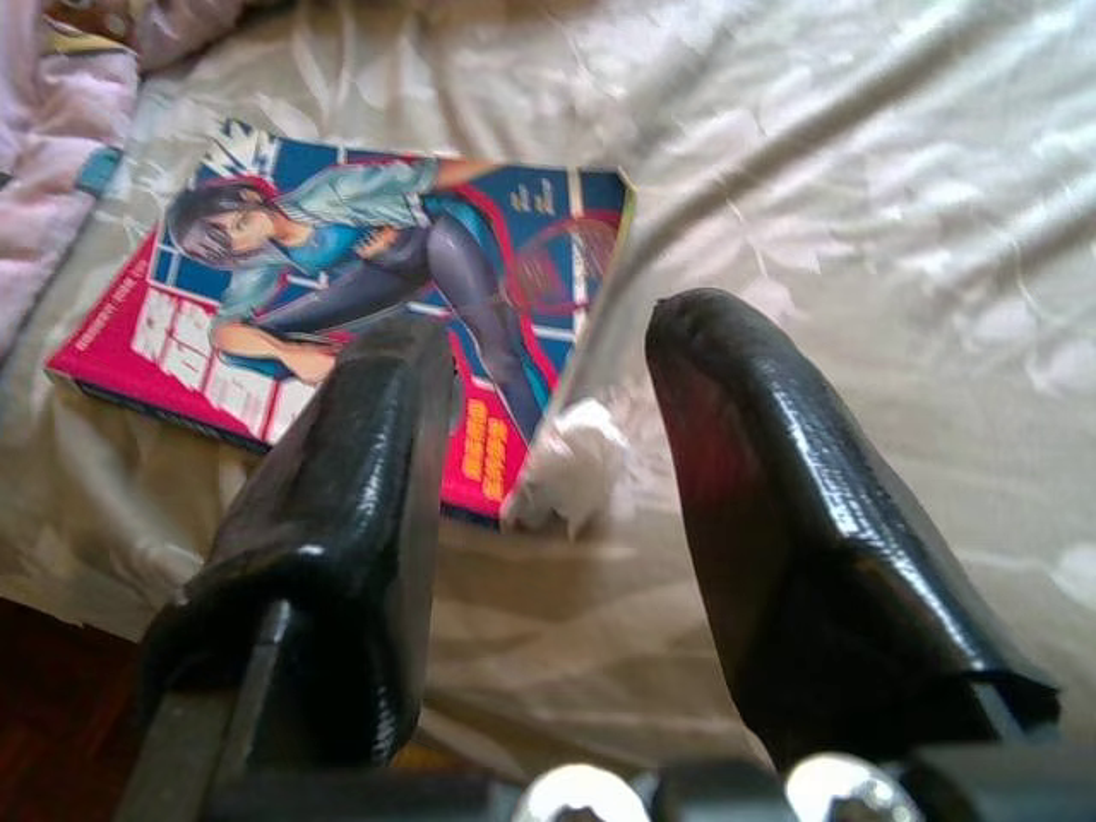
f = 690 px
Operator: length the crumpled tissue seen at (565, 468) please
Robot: Probably 45 millimetres.
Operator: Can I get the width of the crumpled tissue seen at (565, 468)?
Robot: I'd put it at 31 millimetres.
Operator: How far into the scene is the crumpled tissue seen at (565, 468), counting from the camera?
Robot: Somewhere near 226 millimetres.
